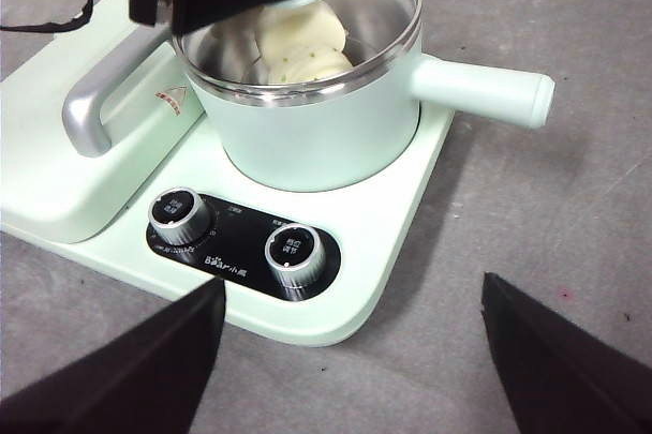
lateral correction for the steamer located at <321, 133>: left
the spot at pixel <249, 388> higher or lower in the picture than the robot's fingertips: lower
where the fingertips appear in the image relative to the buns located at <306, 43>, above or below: below
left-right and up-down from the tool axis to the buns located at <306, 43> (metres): left: 0.032; up: 0.036
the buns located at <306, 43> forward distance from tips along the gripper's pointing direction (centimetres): 23.9
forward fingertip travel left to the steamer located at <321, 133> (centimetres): 16.9
